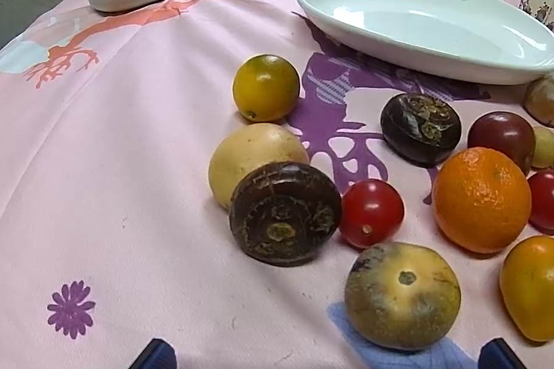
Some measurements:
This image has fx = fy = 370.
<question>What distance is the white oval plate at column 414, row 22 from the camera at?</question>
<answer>Looks like 311 millimetres.</answer>
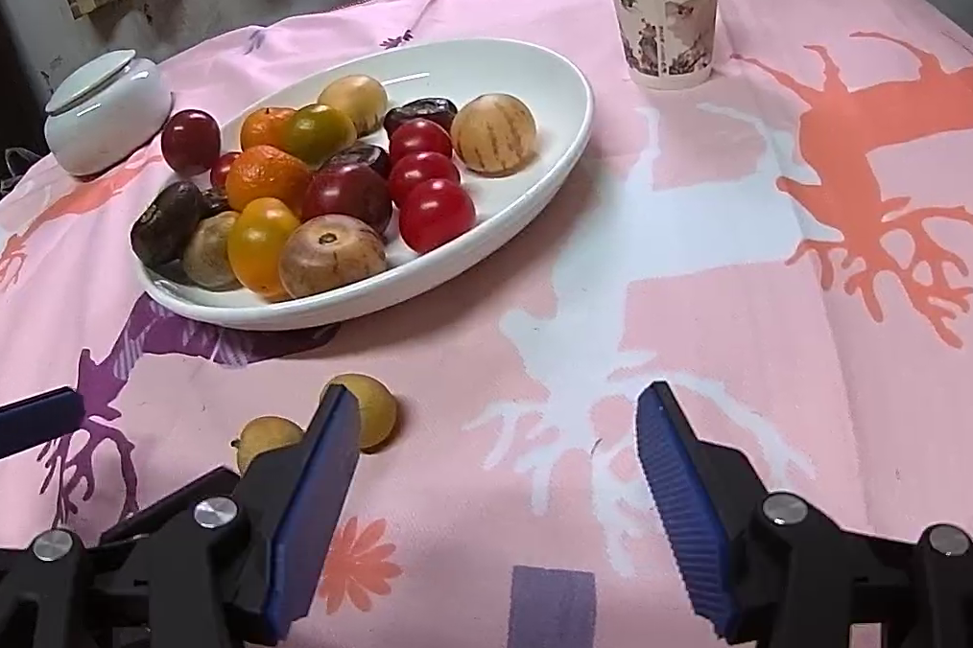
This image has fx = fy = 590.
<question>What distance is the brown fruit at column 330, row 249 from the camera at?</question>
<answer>Looks like 213 millimetres.</answer>
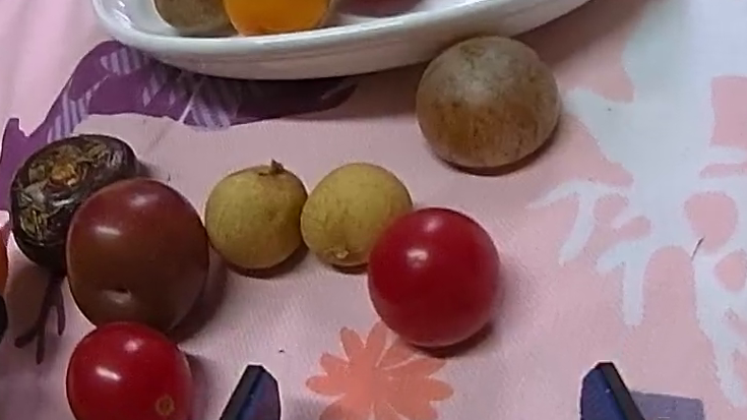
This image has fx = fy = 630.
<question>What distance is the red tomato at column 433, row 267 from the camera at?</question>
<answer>Looks like 127 millimetres.</answer>
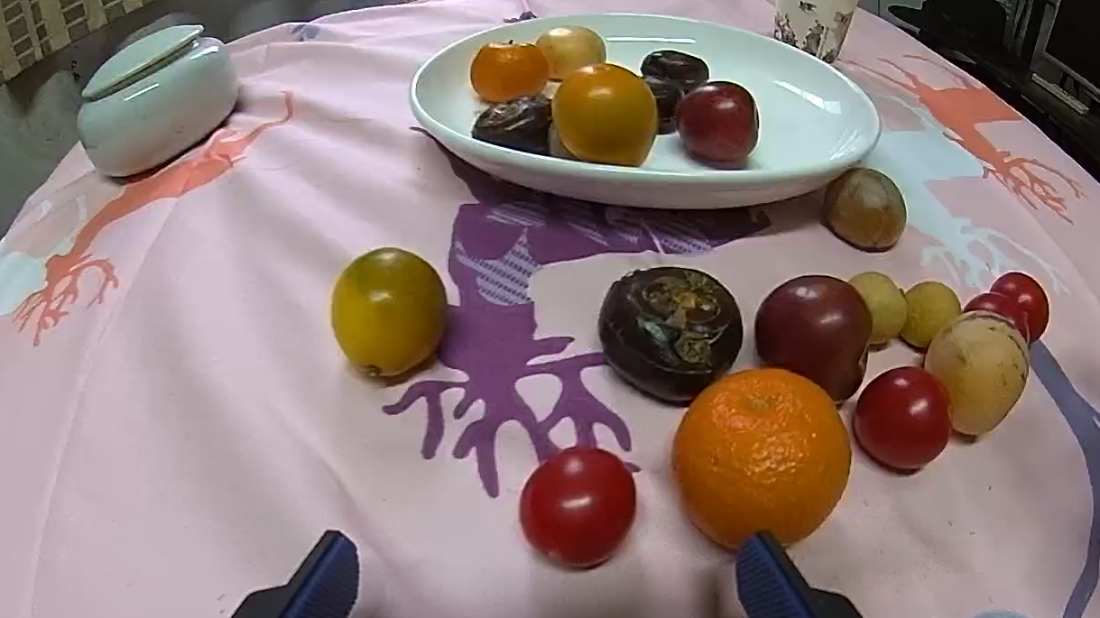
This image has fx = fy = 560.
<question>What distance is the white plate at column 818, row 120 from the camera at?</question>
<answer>Looks like 268 millimetres.</answer>
